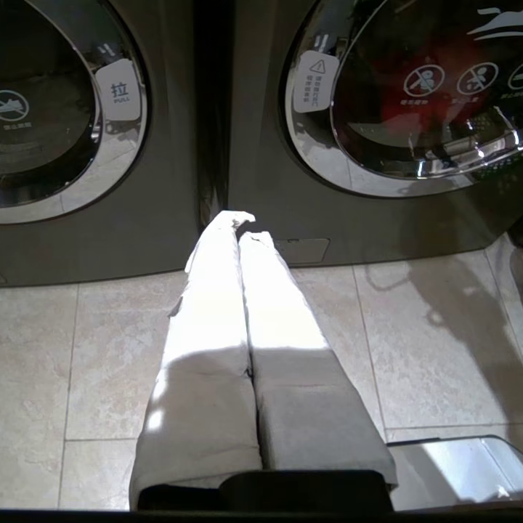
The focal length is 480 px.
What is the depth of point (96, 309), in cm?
116.0
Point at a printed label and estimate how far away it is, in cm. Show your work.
Position in the image: (317, 67)
Edge pixels: (294, 79), (332, 87)
Span in the image = √((332 - 294)² + (87 - 79)²) = 39 px
Physical span ≈ 5.6 cm
Depth = focal length × physical span / span in the image = 480 × 5.6 / 39 = 68.9 cm
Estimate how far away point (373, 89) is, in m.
0.683
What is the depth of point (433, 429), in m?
0.983
